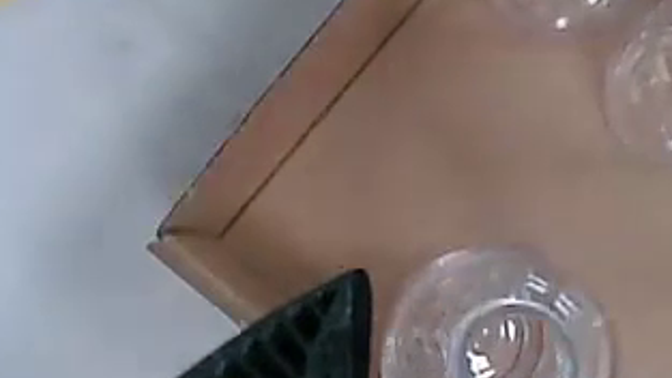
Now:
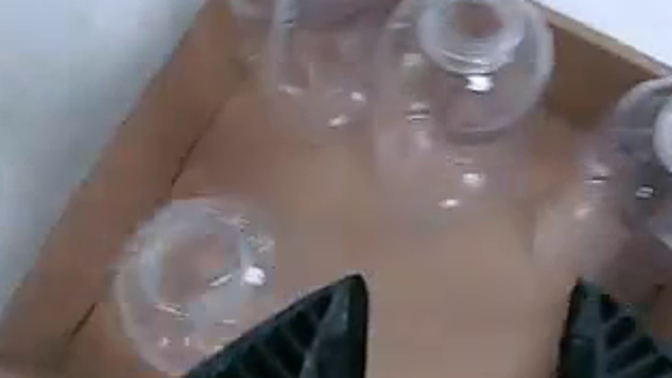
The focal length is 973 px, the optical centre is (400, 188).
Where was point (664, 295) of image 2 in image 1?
out of view
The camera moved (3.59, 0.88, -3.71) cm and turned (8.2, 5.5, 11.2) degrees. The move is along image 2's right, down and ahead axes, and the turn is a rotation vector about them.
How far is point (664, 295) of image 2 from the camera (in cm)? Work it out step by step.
In image 1: out of view, so can't triangulate
Depth ~ 28.7 cm
